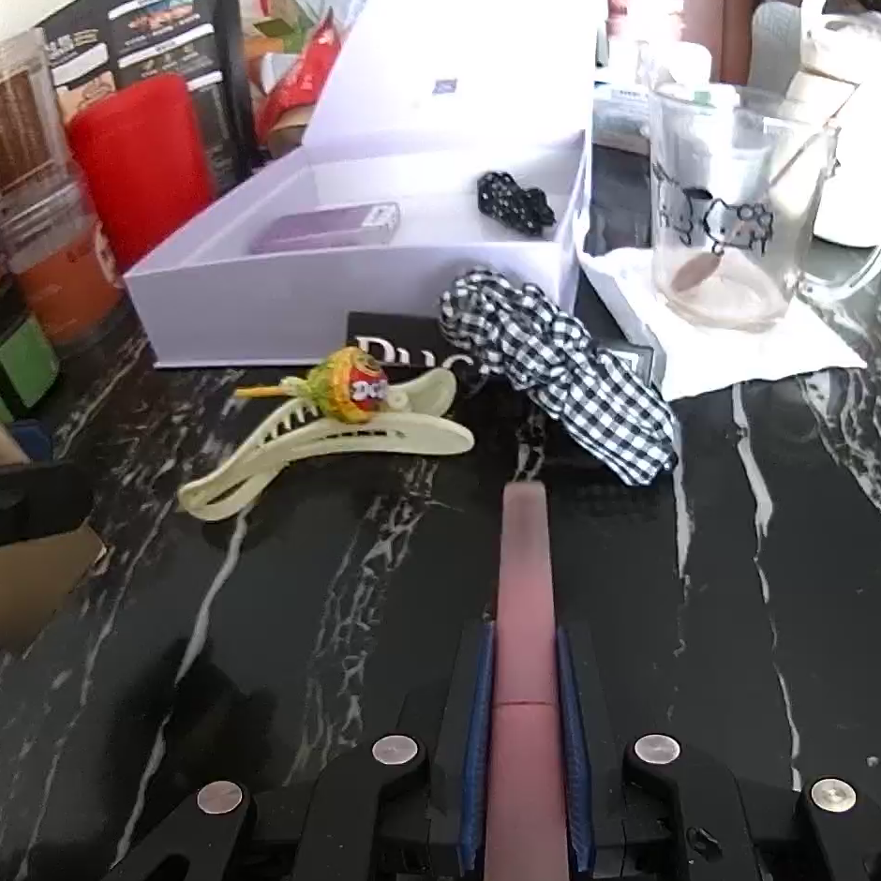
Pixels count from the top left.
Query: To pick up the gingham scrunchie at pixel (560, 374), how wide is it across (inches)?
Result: Roughly 1 in
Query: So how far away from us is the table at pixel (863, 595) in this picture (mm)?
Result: Roughly 159 mm
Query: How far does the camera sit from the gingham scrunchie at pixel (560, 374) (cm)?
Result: Roughly 18 cm
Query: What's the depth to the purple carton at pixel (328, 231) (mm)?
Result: Roughly 322 mm
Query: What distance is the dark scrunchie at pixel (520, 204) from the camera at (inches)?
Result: Roughly 12 in
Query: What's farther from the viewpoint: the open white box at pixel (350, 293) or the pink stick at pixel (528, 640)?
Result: The open white box
